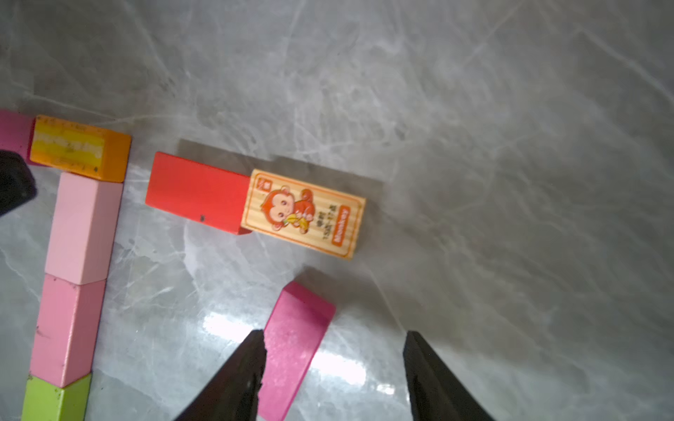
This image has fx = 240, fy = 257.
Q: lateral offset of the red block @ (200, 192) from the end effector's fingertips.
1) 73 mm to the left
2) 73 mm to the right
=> 1
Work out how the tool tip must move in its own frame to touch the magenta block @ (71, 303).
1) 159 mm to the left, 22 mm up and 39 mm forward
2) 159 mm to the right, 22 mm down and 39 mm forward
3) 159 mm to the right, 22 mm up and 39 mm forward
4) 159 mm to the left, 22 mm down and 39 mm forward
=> 4
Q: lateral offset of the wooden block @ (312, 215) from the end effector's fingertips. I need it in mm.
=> 12 mm to the left
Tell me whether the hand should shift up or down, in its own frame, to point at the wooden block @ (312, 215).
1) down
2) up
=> 2
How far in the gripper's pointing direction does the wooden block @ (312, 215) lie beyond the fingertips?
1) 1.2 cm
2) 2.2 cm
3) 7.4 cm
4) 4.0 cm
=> 4
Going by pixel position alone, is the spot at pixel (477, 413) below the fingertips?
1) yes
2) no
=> 1
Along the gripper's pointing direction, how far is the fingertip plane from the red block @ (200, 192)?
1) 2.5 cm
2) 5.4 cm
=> 2
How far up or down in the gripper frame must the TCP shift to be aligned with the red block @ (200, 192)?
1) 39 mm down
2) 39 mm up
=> 2
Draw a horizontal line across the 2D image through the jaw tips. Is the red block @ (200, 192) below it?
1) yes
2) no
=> 2
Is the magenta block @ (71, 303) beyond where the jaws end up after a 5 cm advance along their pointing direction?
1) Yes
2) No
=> 2
